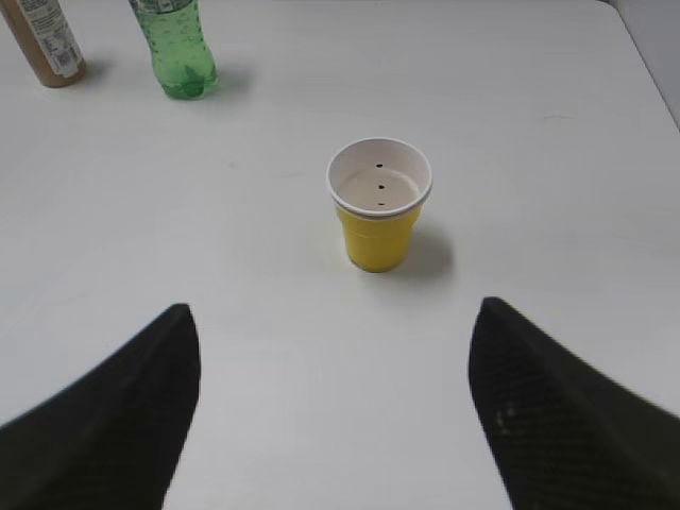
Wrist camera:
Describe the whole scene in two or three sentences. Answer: A yellow cup with a white inside stands near the middle of a plain, pale surface. At the top left, a green see-through bottle and a brown container with a printed label are partly cut off by the edge of the photo. Two dark gripper fingers reach in from the bottom corners.
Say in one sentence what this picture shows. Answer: A yellow cup with a white rim and inside stands on a pale surface, with two bottle-like containers partly visible behind it and dark gripper fingers in front.
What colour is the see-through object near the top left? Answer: Green
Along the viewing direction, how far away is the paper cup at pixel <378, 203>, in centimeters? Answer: 38.3 cm
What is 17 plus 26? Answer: 43
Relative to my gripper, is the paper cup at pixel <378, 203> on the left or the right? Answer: right
